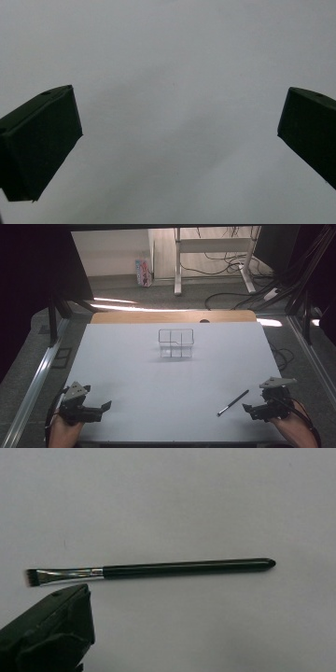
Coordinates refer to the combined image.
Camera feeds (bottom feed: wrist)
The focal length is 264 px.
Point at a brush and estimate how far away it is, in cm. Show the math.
Pixel: (151, 570)
Edges: (27, 578), (274, 566)
Size in the image = sqrt((274 - 27)^2 + (578 - 566)^2) = 247 px
Real size ≈ 15.1 cm
Distance = focal length * real size / size in the image = 264 * 15.1 / 247 = 16.1 cm
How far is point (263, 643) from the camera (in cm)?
15.1
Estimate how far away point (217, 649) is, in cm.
15.0
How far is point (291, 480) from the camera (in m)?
0.183
